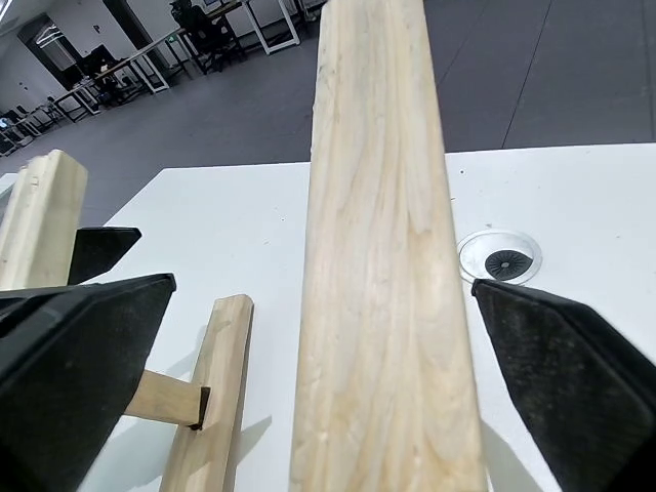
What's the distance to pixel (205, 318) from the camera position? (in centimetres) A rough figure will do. about 33 cm
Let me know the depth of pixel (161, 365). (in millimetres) about 305 mm
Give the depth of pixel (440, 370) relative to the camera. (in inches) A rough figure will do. about 3 in
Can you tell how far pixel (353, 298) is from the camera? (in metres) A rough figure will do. about 0.08 m
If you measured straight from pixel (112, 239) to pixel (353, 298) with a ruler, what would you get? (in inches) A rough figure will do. about 8 in
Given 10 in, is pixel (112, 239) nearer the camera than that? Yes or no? yes
